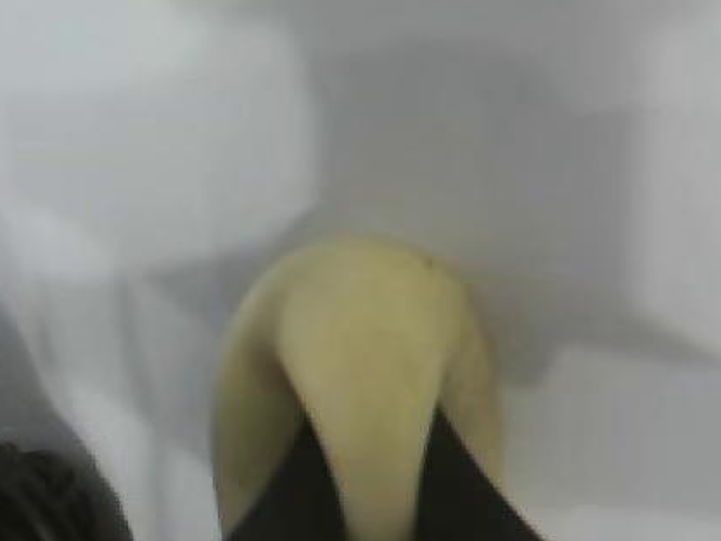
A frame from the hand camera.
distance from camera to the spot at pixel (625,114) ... 133 mm.
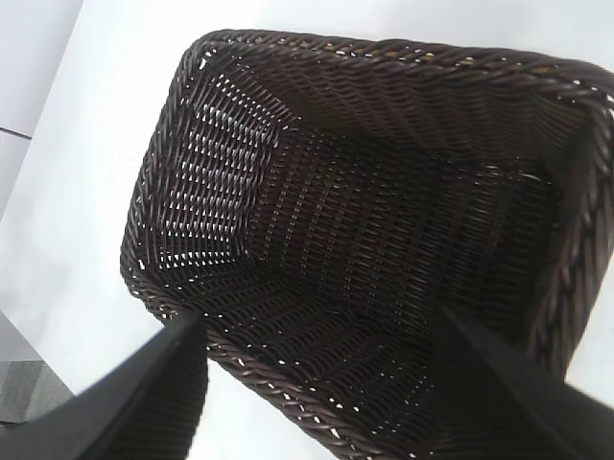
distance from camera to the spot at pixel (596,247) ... 178 mm.
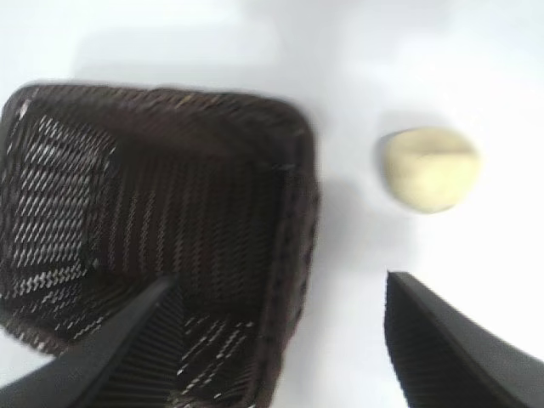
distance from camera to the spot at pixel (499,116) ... 303 mm.
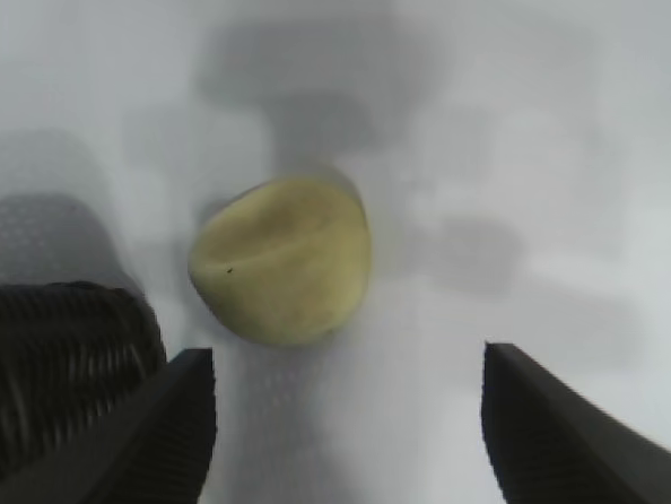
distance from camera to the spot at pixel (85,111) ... 268 mm.
